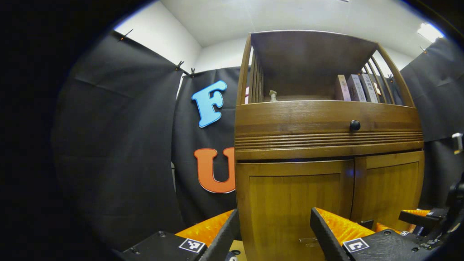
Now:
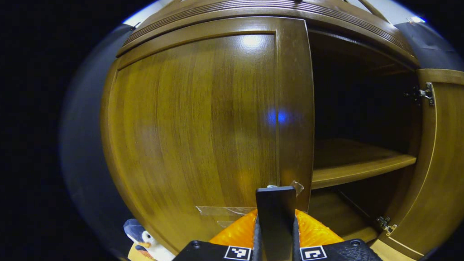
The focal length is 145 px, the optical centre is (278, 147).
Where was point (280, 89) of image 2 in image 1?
[342, 198]
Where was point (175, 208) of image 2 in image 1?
[285, 244]
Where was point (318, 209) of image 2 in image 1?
hidden
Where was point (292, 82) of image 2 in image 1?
[347, 195]
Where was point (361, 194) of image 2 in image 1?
hidden
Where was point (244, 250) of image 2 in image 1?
on the gripper
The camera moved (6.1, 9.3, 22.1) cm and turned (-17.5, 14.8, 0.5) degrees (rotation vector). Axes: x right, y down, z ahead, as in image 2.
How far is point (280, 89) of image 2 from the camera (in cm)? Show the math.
Match in image 1: (342, 198)
Lens distortion: too large to triangulate
Depth ≈ 11.8 cm
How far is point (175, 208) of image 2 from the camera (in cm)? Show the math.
Match in image 1: (285, 244)
Lens distortion: too large to triangulate
Depth ≈ 12.7 cm
